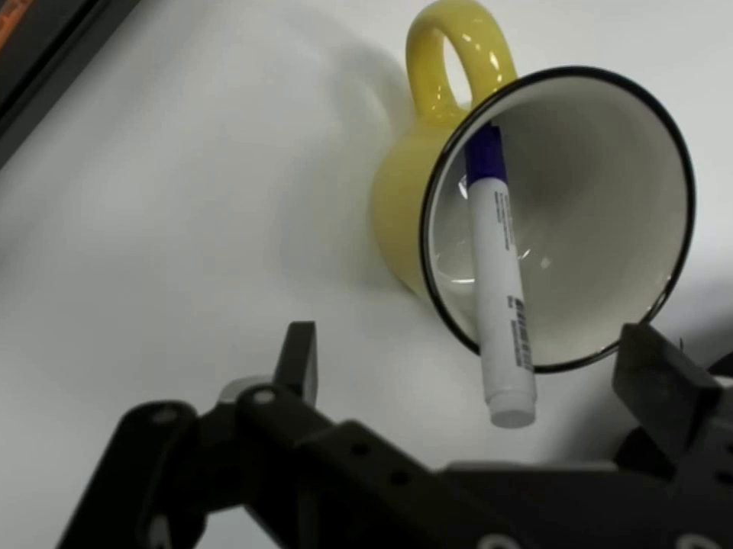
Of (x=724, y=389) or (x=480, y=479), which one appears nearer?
(x=480, y=479)

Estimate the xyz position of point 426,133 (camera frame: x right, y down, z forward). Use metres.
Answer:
(0.025, -0.058, 0.231)

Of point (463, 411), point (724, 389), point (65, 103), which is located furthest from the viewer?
point (463, 411)

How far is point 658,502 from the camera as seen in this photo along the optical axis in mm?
88

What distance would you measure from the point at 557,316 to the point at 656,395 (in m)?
0.059

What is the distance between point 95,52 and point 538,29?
186 mm

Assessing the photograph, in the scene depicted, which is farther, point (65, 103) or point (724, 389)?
point (65, 103)

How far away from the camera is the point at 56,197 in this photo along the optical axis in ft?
0.727

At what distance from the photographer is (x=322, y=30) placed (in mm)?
231

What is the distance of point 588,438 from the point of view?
306 millimetres

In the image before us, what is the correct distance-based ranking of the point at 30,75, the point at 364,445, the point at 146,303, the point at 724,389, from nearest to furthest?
1. the point at 364,445
2. the point at 724,389
3. the point at 30,75
4. the point at 146,303

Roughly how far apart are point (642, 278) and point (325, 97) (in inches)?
5.60

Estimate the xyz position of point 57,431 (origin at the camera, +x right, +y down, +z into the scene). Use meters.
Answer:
(-0.133, 0.068, 0.241)

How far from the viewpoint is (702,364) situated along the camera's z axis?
1.029 feet

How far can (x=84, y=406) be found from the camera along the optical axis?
241 millimetres

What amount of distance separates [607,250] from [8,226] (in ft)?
0.738

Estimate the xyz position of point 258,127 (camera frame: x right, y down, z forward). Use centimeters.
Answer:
(-4.5, -6.1, 23.3)

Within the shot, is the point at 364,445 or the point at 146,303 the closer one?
the point at 364,445

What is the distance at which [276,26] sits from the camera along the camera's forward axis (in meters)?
0.226

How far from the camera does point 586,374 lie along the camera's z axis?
29.7 cm

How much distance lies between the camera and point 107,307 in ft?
0.770

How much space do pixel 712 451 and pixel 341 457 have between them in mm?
60

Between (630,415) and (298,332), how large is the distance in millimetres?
239
